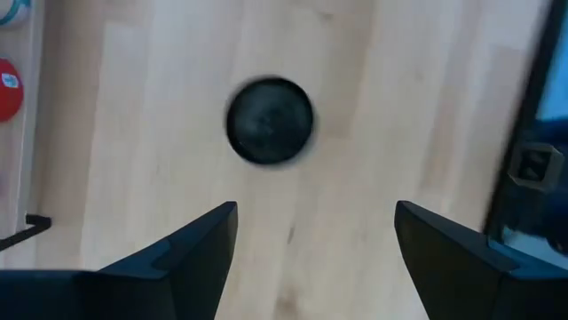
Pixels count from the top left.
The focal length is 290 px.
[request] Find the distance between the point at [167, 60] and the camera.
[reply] About 12.1 inches.
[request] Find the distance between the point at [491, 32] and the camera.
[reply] About 12.6 inches.
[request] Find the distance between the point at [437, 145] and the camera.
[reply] About 13.1 inches.
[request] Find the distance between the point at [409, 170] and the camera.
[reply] About 13.2 inches.
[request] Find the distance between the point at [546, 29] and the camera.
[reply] About 12.6 inches.
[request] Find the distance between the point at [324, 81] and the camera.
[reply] About 12.5 inches.
